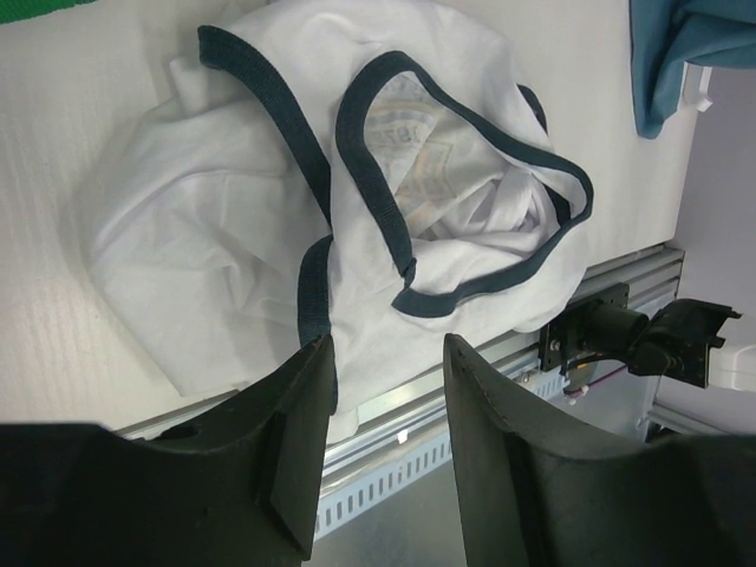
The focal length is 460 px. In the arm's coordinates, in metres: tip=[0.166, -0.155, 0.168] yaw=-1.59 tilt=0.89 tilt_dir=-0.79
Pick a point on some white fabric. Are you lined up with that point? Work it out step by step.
White fabric: at (208, 225)
Where the gripper would land if lowered straight down: (242, 274)
Gap right in the picture ≈ -0.012 m
Gap up in the picture ≈ 0.027 m
Picture right, in the arm's axes = (cos(yaw), sin(yaw)) = (cos(-1.59), sin(-1.59)) = (-0.019, -1.000)
Picture up, in the arm's axes = (-sin(yaw), cos(yaw)) = (1.000, -0.019)
Move = gap right × picture right + gap up × picture up = -0.012 × (-0.019, -1.000) + 0.027 × (1.000, -0.019) = (0.027, 0.011) m
New position = tip + move = (0.166, -0.155) + (0.027, 0.011) = (0.193, -0.144) m
Length of the move = √(0.027² + 0.011²) = 0.029 m
Lined up (within 0.02 m)? 0.029 ≥ 0.02, so no
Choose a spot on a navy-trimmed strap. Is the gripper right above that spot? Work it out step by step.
Navy-trimmed strap: at (384, 67)
Where the gripper would land if lowered straight down: (242, 274)
Gap right in the picture ≈ 0.104 m
Gap up in the picture ≈ 0.109 m
Picture right, in the arm's axes = (cos(yaw), sin(yaw)) = (cos(-1.59), sin(-1.59)) = (-0.019, -1.000)
Picture up, in the arm's axes = (-sin(yaw), cos(yaw)) = (1.000, -0.019)
Move = gap right × picture right + gap up × picture up = 0.104 × (-0.019, -1.000) + 0.109 × (1.000, -0.019) = (0.107, -0.106) m
New position = tip + move = (0.166, -0.155) + (0.107, -0.106) = (0.273, -0.261) m
Length of the move = √(0.107² + (-0.106)²) = 0.151 m
Lined up (within 0.02 m)? 0.151 ≥ 0.02, so no
